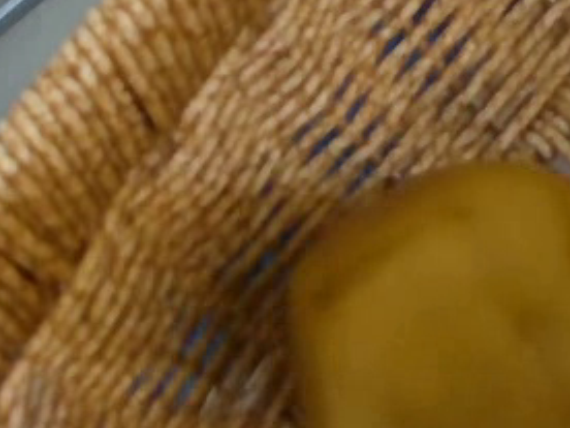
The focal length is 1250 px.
Depth reading at the yellow potato seen at (x=502, y=418)? Give it in centimeters. Leave out the unit. If it isn't there, say 'n/a'.
Answer: 16.1
